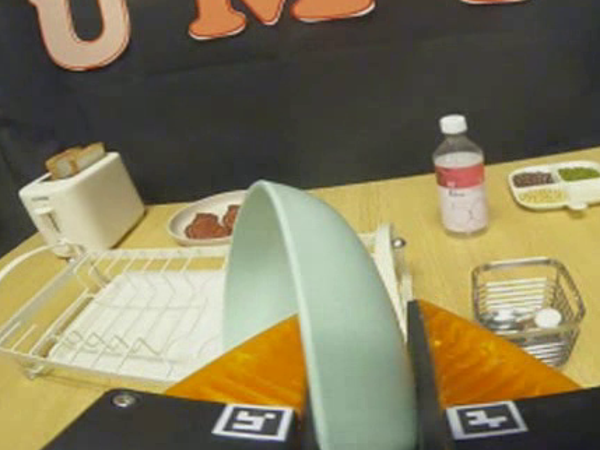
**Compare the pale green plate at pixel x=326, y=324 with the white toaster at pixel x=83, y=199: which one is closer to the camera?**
pale green plate

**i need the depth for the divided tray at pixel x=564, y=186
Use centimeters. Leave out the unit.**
56.2

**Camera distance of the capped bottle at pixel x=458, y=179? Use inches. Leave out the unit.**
19.9

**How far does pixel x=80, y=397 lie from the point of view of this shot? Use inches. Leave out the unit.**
15.3

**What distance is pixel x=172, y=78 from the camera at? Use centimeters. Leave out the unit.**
78.6

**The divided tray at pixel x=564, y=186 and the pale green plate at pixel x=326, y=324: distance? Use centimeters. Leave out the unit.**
59.4

